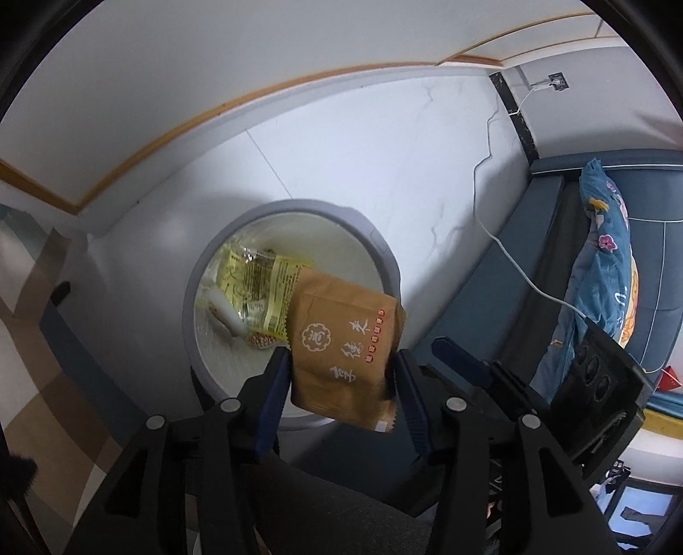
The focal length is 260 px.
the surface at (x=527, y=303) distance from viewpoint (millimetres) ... 409
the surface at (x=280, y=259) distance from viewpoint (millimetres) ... 344
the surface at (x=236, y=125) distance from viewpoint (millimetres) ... 316
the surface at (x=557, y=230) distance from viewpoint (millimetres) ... 496
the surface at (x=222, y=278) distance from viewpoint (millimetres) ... 345
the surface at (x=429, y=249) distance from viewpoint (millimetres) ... 580
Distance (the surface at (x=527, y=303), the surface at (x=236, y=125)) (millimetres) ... 588
